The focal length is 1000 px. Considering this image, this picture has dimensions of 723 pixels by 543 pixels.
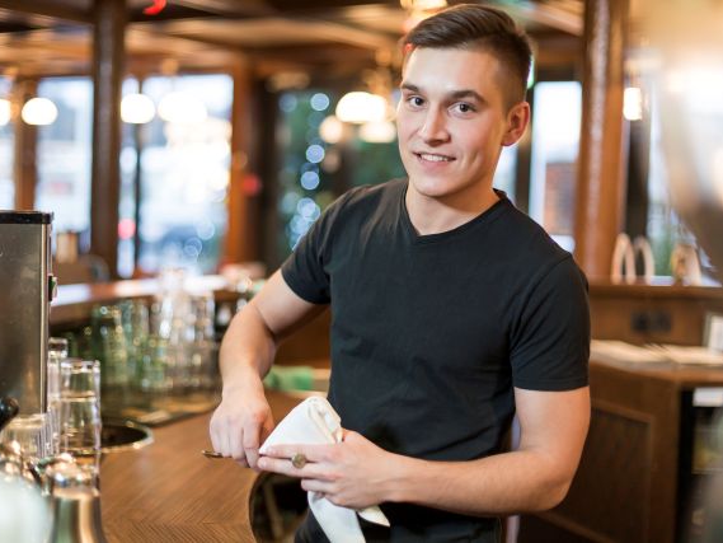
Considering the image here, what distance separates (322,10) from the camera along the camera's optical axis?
7922 mm

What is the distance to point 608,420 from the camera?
387 centimetres

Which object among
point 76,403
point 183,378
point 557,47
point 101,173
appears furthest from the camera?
point 557,47

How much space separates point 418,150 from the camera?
5.01 ft

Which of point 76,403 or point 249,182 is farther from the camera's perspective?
point 249,182

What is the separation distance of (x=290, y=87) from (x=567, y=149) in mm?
3299

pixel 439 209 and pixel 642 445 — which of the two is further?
pixel 642 445

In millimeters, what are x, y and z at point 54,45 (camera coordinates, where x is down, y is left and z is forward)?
(-2475, 3365, 10940)

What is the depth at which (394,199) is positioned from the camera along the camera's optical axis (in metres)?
1.74

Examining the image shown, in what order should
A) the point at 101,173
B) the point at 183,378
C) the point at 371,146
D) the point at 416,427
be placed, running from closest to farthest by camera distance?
the point at 416,427
the point at 183,378
the point at 101,173
the point at 371,146

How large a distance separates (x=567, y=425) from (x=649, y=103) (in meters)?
1.14

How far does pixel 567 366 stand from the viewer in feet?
4.82

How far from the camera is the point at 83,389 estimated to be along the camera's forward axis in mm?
2170

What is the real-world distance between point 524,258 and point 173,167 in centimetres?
1069

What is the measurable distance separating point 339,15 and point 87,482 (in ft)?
25.0

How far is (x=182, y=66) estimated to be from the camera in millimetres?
11508

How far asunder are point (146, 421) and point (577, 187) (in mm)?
3702

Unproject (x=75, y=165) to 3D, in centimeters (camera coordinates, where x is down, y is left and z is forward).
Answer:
(-131, 354, 1240)

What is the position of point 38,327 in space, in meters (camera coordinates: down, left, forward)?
(0.09, 0.50, 1.56)

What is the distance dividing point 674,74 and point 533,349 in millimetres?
1172

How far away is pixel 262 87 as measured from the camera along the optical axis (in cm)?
1161

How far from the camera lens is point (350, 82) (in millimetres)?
11203
